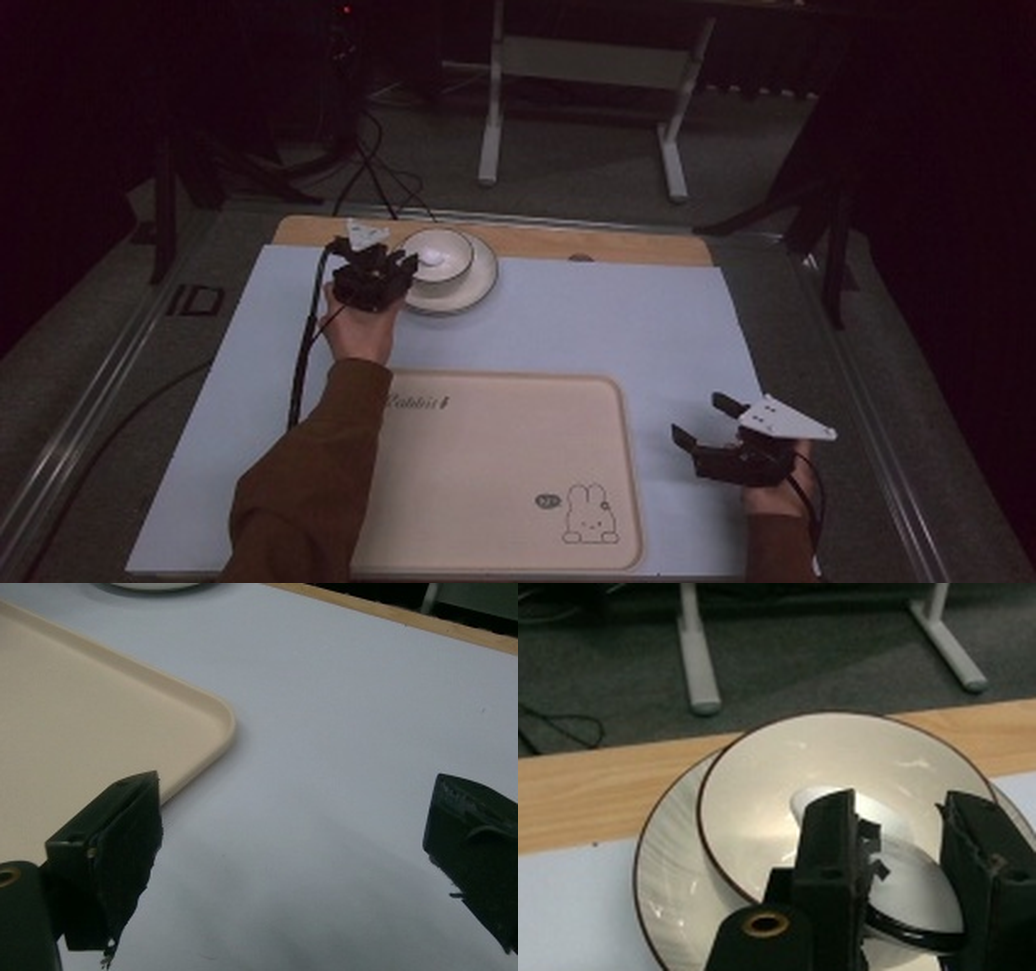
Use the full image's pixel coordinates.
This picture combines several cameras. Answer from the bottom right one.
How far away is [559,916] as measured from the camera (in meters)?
0.252

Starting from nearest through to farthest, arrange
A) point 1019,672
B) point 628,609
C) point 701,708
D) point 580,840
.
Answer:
point 580,840 → point 701,708 → point 1019,672 → point 628,609

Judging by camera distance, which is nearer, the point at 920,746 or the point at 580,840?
the point at 920,746

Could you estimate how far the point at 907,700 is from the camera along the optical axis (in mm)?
1468

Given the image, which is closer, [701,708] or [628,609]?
[701,708]

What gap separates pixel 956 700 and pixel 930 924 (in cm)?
148.1

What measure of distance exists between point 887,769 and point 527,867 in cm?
17.5

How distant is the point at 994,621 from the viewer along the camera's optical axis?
1.779 m

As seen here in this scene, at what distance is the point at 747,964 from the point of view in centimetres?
6.4

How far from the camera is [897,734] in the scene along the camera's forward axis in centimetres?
23.9

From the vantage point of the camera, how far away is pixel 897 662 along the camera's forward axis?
5.271ft

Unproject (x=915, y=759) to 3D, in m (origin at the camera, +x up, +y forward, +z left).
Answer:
(0.008, 0.236, -0.061)

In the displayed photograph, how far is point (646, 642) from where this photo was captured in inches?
64.38

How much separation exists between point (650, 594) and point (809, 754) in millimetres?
1744

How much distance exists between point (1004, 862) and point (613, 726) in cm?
135.1

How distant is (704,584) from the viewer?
6.271 ft

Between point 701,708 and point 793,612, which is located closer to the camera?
point 701,708

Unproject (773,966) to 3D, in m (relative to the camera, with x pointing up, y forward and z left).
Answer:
(-0.022, 0.064, 0.000)

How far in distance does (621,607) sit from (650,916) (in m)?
1.706

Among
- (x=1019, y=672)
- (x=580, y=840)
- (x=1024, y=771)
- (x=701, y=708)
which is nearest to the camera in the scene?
(x=580, y=840)

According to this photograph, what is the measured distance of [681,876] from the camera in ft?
0.796

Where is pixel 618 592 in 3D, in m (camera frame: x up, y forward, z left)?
(0.576, 1.842, 0.486)

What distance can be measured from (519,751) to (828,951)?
133.3 cm
